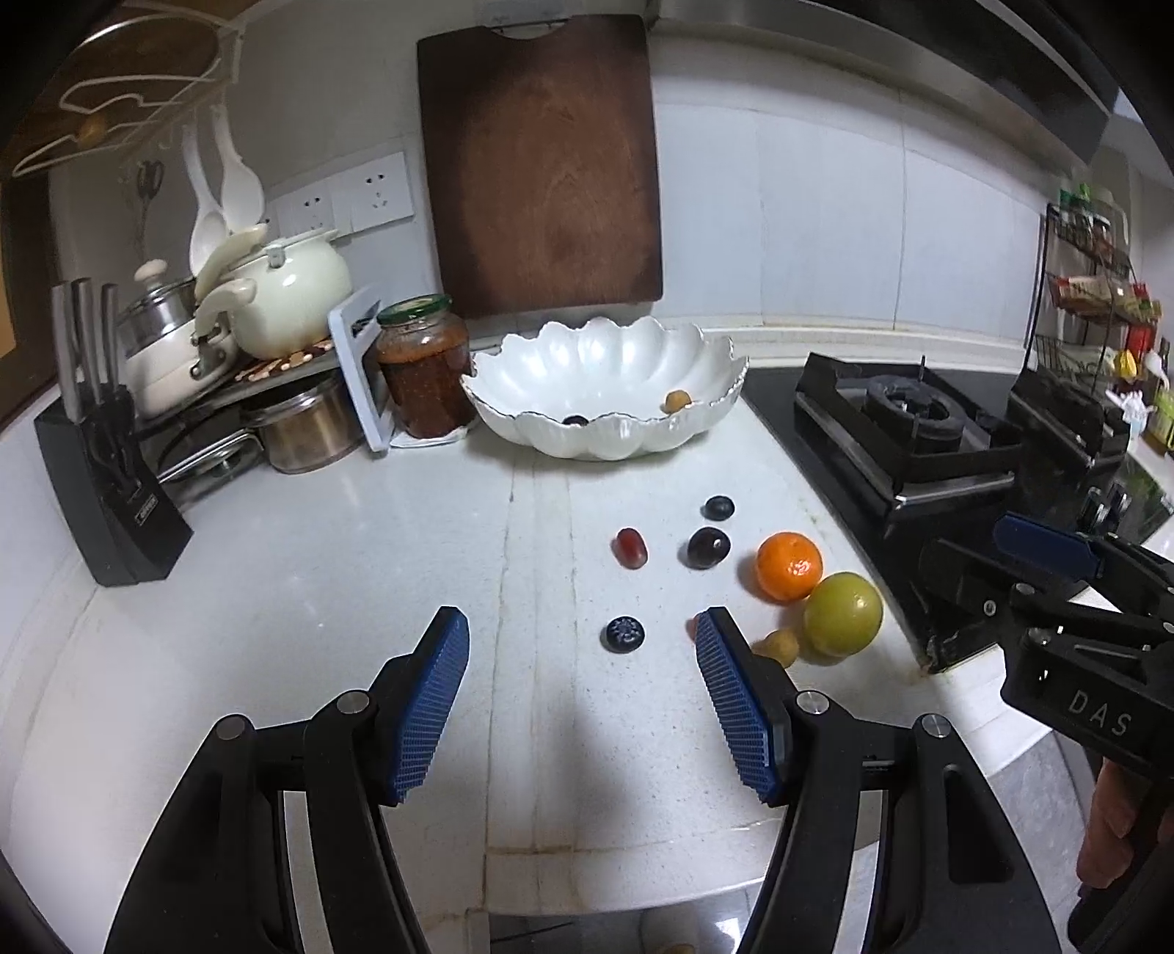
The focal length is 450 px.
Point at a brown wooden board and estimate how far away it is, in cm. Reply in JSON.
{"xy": [540, 133], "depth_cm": 38.4}
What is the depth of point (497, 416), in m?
0.366
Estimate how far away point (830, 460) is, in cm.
37.4
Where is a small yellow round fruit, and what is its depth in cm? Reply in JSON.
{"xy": [776, 643], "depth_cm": 22.0}
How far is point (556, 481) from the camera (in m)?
0.392
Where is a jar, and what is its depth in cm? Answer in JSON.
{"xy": [422, 349], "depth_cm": 41.1}
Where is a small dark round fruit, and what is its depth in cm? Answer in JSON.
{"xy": [706, 548], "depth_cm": 28.5}
